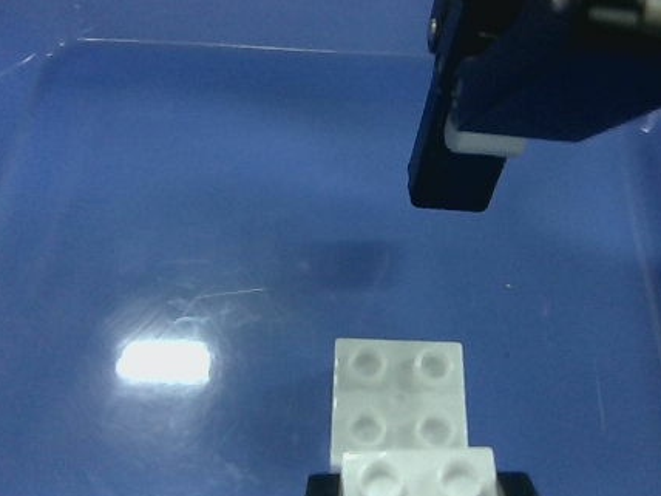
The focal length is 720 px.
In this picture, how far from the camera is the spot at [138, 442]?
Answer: about 7.3 inches
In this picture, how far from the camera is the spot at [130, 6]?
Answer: about 10.0 inches
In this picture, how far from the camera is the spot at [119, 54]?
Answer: about 10.2 inches
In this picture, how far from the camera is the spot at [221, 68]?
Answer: about 10.1 inches
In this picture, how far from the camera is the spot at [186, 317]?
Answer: about 8.0 inches
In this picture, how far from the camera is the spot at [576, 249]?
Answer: about 8.5 inches
